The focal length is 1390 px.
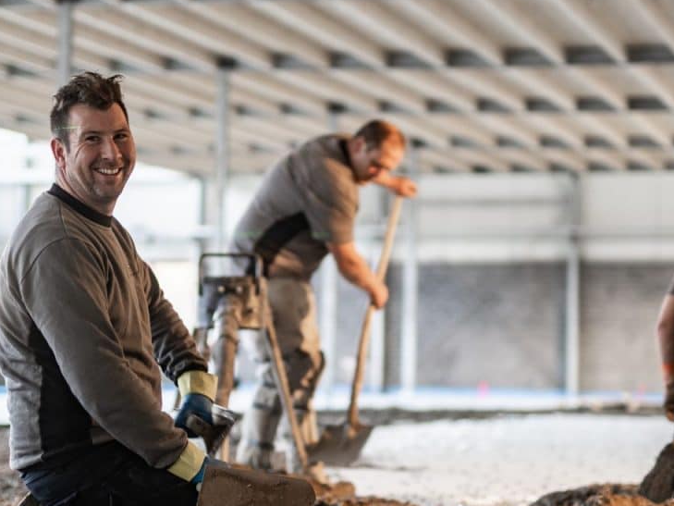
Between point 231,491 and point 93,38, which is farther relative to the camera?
point 93,38

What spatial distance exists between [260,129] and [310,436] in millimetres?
13731

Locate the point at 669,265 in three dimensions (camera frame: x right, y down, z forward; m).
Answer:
(5.90, 0.22, 24.75)

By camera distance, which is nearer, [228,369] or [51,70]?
[228,369]

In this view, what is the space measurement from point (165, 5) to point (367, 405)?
7.19m

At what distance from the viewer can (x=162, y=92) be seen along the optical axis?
1824 centimetres

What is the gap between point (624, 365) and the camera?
2506cm

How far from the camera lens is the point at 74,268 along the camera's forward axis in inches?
143

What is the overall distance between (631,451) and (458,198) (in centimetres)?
1482

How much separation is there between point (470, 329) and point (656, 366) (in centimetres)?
345

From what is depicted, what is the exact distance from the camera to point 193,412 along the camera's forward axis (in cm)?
403

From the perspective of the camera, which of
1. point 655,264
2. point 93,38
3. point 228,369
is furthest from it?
point 655,264

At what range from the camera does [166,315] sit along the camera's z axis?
4.24m

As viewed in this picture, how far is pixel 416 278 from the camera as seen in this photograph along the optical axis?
2513 cm

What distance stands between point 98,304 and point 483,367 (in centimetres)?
2255

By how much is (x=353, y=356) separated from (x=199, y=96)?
9.67m

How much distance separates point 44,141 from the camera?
2207 cm

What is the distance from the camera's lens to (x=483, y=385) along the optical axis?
2566 centimetres

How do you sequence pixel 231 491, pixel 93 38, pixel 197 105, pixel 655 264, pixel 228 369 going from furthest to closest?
pixel 655 264 → pixel 197 105 → pixel 93 38 → pixel 228 369 → pixel 231 491

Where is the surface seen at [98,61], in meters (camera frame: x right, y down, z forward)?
(-2.83, -2.27, 16.57)

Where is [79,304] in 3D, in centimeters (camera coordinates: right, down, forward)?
(-67, 13, 360)

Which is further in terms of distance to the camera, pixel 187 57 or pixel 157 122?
pixel 157 122

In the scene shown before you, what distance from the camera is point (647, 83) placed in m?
16.9
